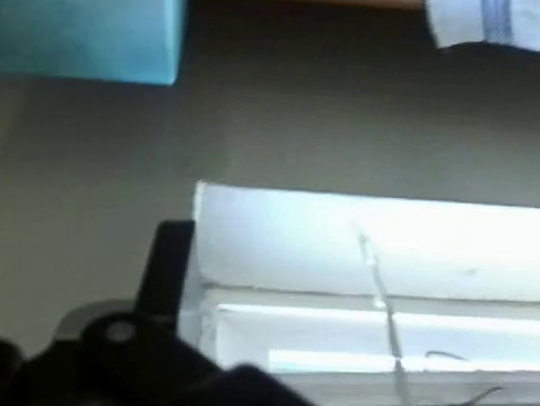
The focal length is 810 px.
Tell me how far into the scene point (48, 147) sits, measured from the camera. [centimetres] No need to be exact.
48 centimetres
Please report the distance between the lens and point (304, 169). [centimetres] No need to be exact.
49 centimetres
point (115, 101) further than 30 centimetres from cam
yes
